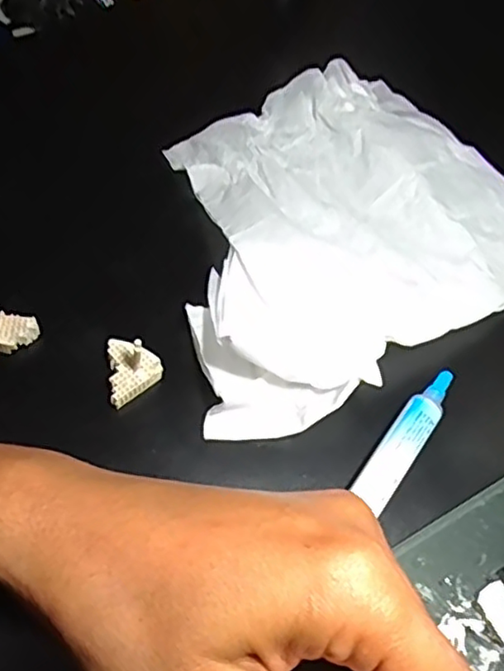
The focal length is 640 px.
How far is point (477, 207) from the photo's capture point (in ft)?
1.235

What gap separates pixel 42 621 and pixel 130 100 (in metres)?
0.389

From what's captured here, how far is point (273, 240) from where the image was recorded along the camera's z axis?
1.105ft

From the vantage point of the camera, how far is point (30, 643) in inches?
9.23

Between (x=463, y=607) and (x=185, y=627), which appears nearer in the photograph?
(x=185, y=627)

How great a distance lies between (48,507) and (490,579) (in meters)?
0.198

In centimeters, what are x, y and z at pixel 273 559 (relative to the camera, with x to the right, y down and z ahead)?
(0.5, 5.3, 14.3)

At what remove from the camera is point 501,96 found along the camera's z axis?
485mm

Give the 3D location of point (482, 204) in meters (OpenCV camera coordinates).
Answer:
(0.122, -0.066, 0.379)

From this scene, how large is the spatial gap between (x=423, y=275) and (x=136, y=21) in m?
0.279

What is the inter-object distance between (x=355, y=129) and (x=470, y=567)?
240mm

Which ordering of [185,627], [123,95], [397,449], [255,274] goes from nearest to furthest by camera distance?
[185,627], [397,449], [255,274], [123,95]

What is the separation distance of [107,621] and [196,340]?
179 mm

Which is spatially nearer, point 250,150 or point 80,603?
point 80,603

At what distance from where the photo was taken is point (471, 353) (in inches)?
13.80

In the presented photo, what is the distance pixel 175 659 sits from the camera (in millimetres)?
138

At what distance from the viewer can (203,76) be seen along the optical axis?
525 millimetres

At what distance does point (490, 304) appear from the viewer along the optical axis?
0.338 metres

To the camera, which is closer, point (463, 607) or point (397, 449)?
point (463, 607)

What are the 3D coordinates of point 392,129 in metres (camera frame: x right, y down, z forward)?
(0.075, -0.108, 0.390)

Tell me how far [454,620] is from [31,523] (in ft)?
0.613

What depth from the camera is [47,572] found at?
0.149 meters

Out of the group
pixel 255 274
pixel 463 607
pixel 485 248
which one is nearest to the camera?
pixel 463 607
